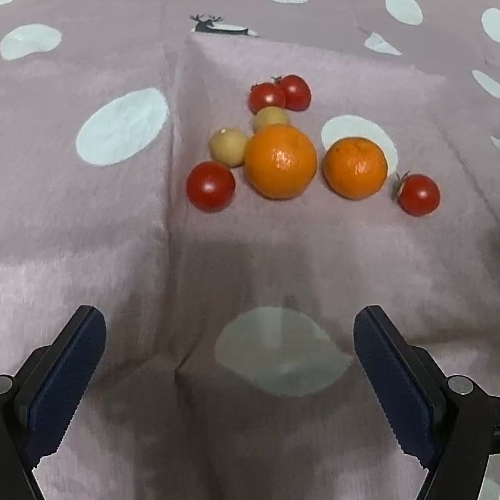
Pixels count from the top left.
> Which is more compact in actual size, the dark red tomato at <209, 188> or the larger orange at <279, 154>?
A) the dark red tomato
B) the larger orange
A)
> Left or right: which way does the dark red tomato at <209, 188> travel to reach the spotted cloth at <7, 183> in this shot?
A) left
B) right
A)
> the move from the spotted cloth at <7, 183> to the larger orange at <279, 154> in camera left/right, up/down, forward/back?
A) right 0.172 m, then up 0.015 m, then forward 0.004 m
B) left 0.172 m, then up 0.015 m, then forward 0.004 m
A)
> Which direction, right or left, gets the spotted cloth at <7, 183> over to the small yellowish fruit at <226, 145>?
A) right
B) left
A)
